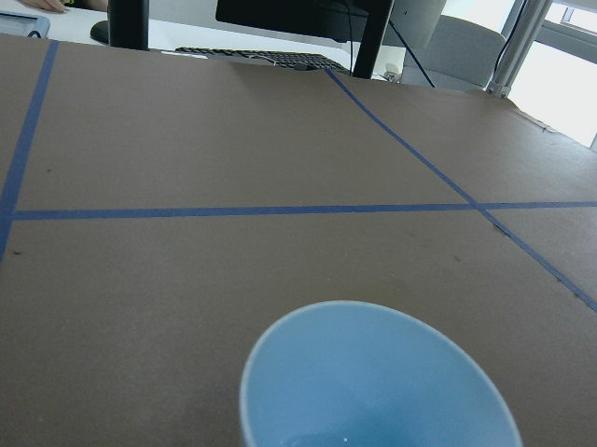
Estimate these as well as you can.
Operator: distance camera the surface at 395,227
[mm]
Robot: 365 mm.
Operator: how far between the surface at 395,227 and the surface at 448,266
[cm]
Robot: 5.5 cm.
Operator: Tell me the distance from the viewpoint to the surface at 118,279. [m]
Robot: 0.248 m.
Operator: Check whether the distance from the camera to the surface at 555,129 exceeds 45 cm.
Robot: Yep.
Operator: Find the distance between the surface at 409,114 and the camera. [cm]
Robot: 64.6 cm.
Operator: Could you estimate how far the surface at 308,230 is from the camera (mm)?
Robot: 333 mm.
